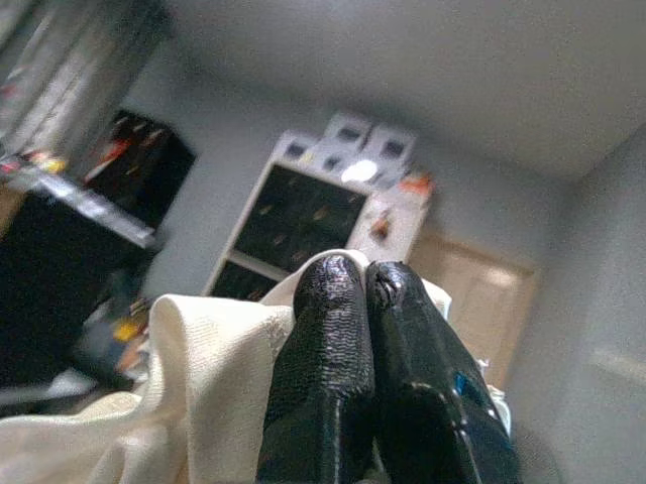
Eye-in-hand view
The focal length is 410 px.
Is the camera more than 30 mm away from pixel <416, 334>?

Yes.

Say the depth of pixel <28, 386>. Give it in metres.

0.818 m.

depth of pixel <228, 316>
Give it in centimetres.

9.0 cm.

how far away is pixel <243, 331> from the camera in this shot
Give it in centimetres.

8.8 cm.

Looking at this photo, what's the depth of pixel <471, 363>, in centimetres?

6.6 cm.

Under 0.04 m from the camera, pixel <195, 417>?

No.

